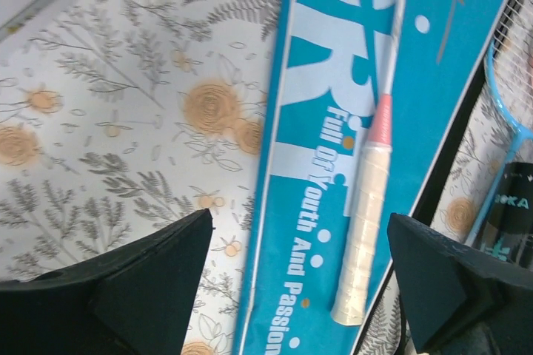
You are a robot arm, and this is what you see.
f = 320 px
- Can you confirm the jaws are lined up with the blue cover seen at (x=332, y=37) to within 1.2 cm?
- nope
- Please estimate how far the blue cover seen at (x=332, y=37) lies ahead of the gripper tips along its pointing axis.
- around 190 mm
